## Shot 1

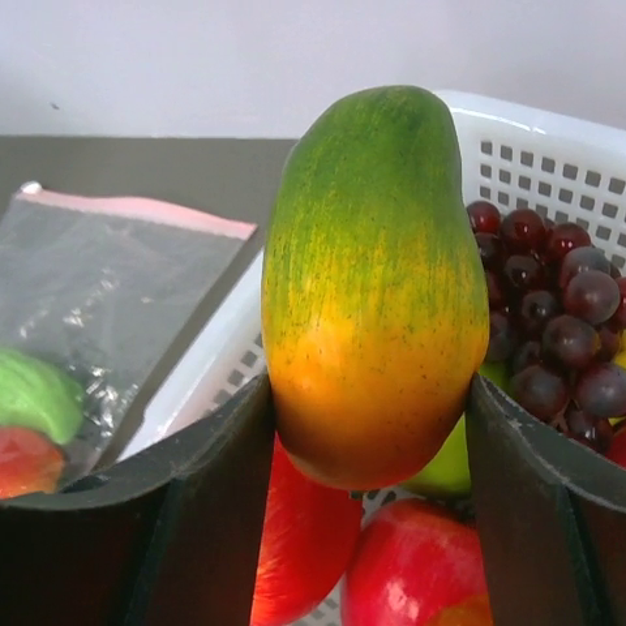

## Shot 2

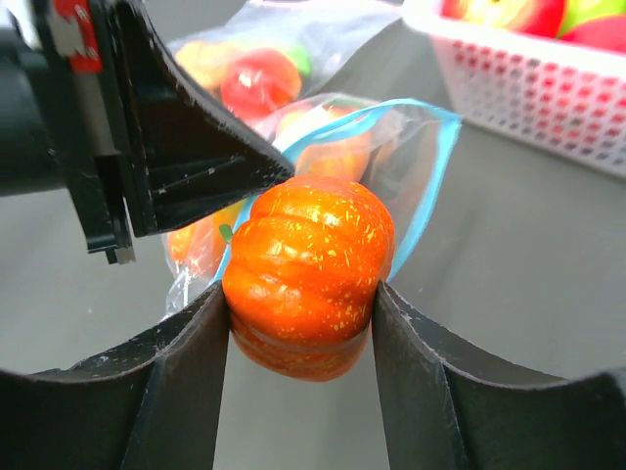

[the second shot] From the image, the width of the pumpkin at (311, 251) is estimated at 50 mm.
